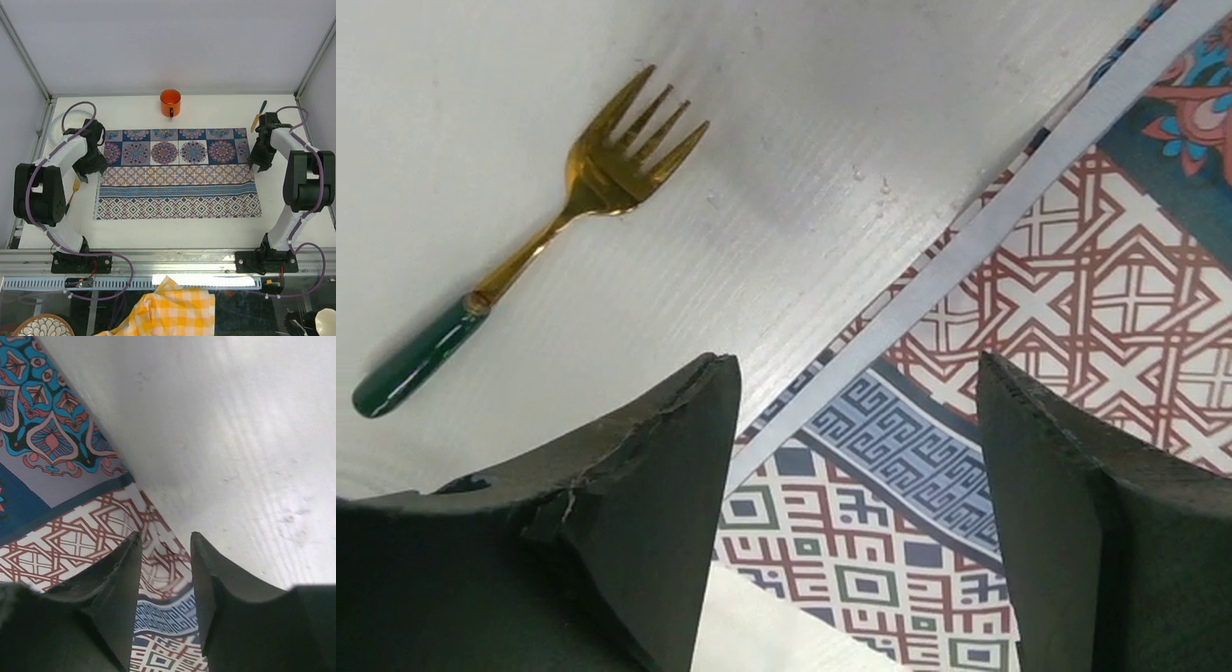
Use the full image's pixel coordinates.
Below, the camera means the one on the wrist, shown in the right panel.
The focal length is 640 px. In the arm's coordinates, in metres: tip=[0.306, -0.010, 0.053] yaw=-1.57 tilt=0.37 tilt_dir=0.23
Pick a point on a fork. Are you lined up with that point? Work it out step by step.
Fork: pixel (530, 256)
Where the gripper would land: (867, 287)
Offset right in the picture ≈ -0.105 m
Offset up in the picture ≈ 0.004 m
Picture right, in the arm's axes = (cos(yaw), sin(yaw)) = (cos(-1.57), sin(-1.57)) = (0.001, -1.000)
Picture up, in the arm's axes = (-sin(yaw), cos(yaw)) = (1.000, 0.001)
Move = offset right × picture right + offset up × picture up = -0.105 × (0.001, -1.000) + 0.004 × (1.000, 0.001) = (0.004, 0.105) m
Target = tip + move = (0.306, -0.010) + (0.004, 0.105) = (0.310, 0.095) m
Length of the move = √(0.004² + 0.105²) = 0.105 m
Lined up (within 0.02 m)? 0.105 ≥ 0.02, so no
